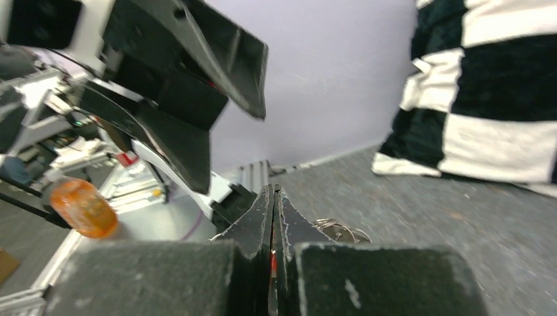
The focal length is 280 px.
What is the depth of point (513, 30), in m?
0.443
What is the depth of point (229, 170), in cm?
83.8
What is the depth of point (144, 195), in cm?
85.2
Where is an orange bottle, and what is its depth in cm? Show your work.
Location: (78, 202)
Opposite edges: (48, 171), (110, 233)
Size in the image = sqrt((110 - 48)**2 + (233 - 171)**2) = 88 px
True size ~ 20.9 cm
Depth = focal length * true size / size in the image = 280 * 20.9 / 88 = 66.5 cm
